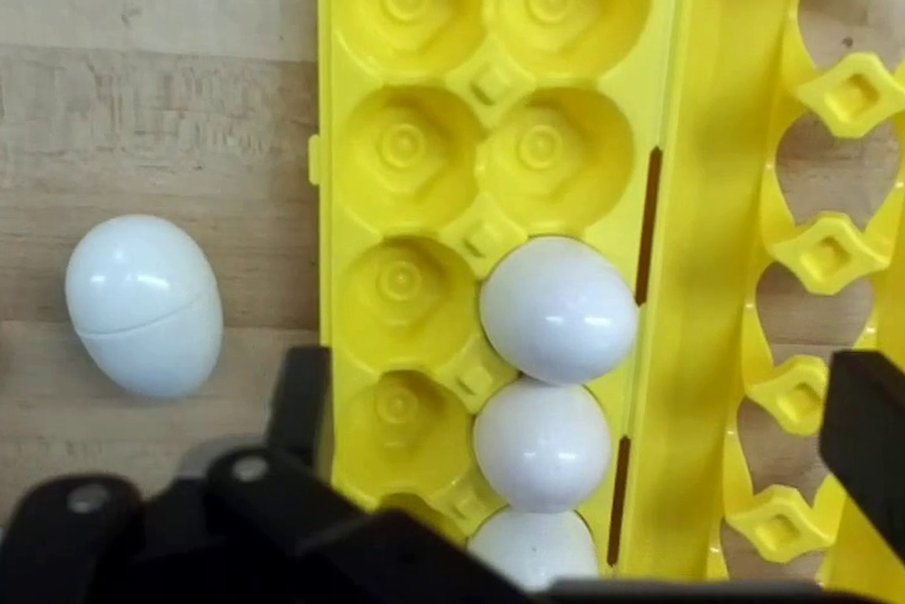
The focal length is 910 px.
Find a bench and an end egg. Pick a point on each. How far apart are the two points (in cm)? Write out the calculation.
Bench: pixel (106, 124), depth: about 29.7 cm
End egg: pixel (560, 310), depth: about 27.5 cm
Offset in the image plane: about 15.6 cm
Depth offset = 29.7 - 27.5 = 2.2 cm
Straight-line distance = sqrt(offset in the image plane^2 + depth offset^2) = sqrt(15.6^2 + 2.2^2) = 15.8 cm
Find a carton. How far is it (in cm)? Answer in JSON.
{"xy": [405, 23], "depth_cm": 29.1}
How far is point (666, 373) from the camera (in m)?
0.33
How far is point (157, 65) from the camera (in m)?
0.29
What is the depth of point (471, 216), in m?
0.29
